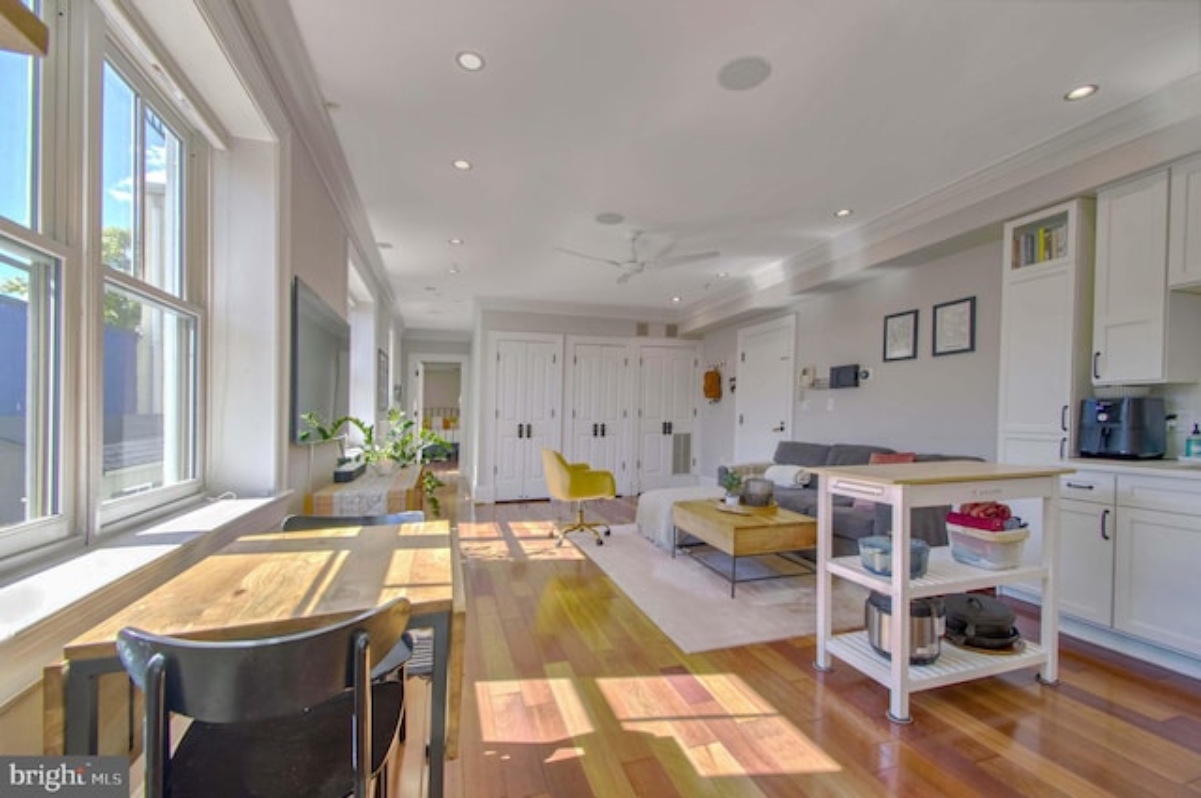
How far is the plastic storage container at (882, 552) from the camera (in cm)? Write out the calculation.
Endpoints: (858, 553), (928, 559)
Physical size ≈ 29.3 cm
Size in the image = sqrt((928 - 858)^2 + (559 - 553)^2) = 70 px
Focal length ≈ 510 px
Depth = focal length * physical size / size in the image = 510 * 29.3 / 70 = 213.5 cm
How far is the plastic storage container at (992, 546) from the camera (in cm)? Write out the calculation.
Endpoints: (947, 535), (1027, 538)
Physical size ≈ 34.7 cm
Size in the image = sqrt((1027 - 947)^2 + (538 - 535)^2) = 80 px
Depth = focal length * physical size / size in the image = 510 * 34.7 / 80 = 221.2 cm
